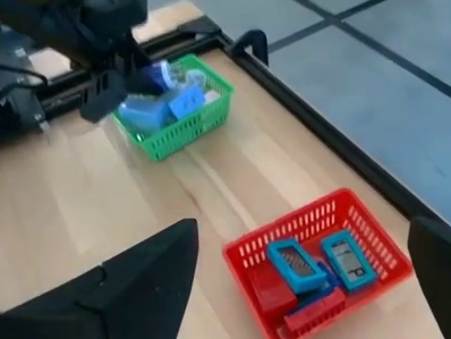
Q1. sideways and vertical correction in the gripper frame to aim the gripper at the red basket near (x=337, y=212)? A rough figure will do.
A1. Right by 6 centimeters, down by 13 centimeters.

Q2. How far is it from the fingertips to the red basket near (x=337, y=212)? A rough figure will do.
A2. Approximately 31 centimeters.

